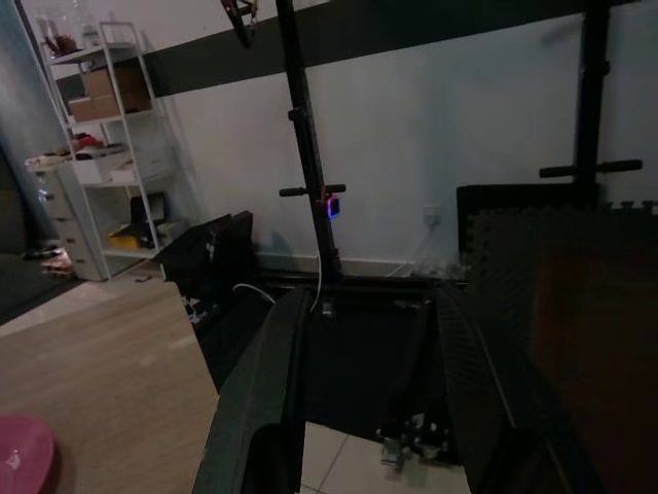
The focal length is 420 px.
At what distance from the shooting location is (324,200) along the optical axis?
4.504 ft

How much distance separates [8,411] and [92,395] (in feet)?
0.268

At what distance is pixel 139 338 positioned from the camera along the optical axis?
1.627 feet

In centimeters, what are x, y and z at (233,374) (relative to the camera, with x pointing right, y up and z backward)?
(-1.8, -2.6, -8.0)

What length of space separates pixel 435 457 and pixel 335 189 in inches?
31.94

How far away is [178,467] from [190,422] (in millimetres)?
47

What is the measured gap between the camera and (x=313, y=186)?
138.0cm

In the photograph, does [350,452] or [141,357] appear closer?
[141,357]

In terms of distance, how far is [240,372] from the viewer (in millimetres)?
78

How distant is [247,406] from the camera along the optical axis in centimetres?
6.7

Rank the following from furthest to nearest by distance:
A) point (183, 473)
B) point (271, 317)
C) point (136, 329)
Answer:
point (136, 329)
point (183, 473)
point (271, 317)

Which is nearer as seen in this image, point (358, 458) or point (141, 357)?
point (141, 357)

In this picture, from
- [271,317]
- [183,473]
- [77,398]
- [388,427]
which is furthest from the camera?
[388,427]

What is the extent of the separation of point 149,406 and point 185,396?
0.033 metres

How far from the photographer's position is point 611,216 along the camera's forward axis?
42.75 inches

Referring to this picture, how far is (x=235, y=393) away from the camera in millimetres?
72

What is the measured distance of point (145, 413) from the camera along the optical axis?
0.385m

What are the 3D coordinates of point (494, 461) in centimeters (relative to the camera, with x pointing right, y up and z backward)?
(2.8, -3.8, -7.0)

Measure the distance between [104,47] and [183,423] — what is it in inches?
69.64

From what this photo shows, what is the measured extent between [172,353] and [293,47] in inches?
42.90

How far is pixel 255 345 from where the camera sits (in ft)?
0.274

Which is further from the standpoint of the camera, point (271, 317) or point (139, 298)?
point (139, 298)

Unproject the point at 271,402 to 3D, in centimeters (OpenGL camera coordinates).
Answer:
(-0.9, -2.6, -6.7)
